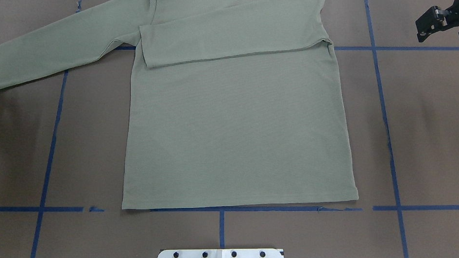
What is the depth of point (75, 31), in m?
0.905
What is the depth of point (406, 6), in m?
0.948
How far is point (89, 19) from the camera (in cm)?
92.6
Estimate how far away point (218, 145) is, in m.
0.804
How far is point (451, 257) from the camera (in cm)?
73.2
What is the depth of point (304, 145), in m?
0.809
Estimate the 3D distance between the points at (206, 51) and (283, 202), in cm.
41.8
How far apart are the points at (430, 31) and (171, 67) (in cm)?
59.1
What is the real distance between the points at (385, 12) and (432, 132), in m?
0.346
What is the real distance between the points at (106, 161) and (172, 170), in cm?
15.5
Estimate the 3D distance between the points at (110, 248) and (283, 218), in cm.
37.9
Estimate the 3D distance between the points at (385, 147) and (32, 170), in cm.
83.0
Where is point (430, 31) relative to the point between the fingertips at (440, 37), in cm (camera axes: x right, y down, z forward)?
-5.0, -0.4, -5.0
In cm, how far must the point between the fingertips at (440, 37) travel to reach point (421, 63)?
17.0
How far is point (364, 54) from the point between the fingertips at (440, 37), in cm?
19.3
